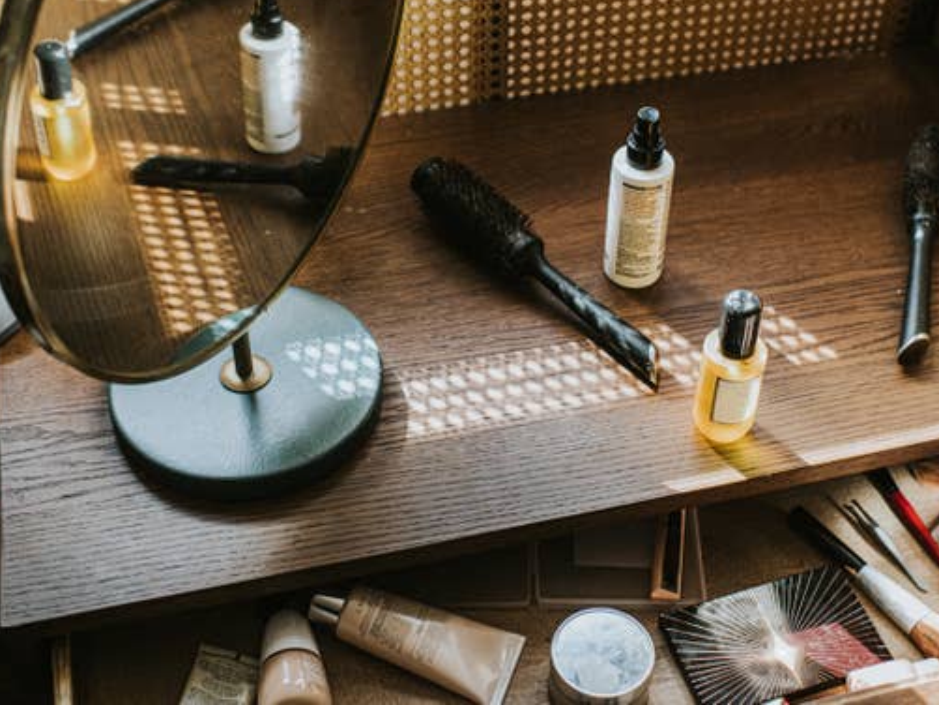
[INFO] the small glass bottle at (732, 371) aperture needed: 0.04m
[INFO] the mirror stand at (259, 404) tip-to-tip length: 0.17m
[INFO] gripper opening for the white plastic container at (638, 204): 0.04m
